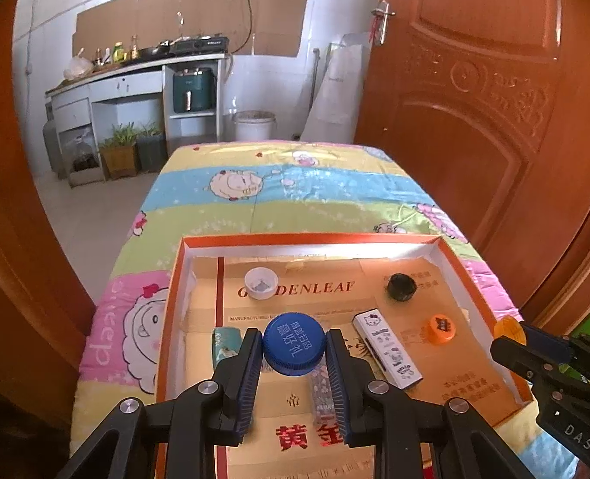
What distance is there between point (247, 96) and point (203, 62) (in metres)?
0.534

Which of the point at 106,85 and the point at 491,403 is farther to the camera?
the point at 106,85

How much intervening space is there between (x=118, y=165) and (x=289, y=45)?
1.455m

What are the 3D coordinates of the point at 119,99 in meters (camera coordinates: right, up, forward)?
(-1.198, 1.010, 1.367)

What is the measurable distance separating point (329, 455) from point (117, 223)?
139.2 centimetres

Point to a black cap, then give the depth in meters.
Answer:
(400,286), 0.253 meters

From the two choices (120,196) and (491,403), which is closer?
(491,403)

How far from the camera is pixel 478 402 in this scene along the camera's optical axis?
15.6cm

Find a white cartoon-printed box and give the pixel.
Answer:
(387,350)

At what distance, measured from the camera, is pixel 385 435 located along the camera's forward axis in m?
0.050

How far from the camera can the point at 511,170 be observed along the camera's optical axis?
0.459m

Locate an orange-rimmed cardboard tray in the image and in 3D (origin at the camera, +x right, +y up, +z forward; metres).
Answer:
[300, 238], at (0.006, 0.001, 0.270)

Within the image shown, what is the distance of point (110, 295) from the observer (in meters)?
0.222

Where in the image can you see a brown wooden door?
(494, 122)

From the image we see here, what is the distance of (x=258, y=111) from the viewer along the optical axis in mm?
1780

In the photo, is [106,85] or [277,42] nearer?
[106,85]

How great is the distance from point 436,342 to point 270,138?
1.713m

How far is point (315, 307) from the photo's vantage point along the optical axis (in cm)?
23.7

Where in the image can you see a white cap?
(260,283)

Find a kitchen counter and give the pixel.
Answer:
[136,79]

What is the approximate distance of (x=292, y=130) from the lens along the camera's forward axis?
2002 mm

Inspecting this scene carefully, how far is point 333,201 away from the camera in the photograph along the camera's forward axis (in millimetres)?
392

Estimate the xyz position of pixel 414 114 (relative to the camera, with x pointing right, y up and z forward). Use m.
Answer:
(0.366, 0.398, 0.707)
